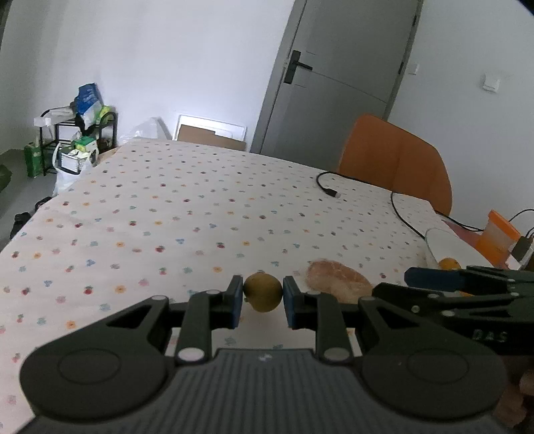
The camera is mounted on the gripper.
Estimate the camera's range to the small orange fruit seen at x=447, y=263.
23.8 centimeters
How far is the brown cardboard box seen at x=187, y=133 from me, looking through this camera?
144.0 centimeters
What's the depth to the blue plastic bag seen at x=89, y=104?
112.3 centimeters
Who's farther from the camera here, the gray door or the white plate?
The gray door
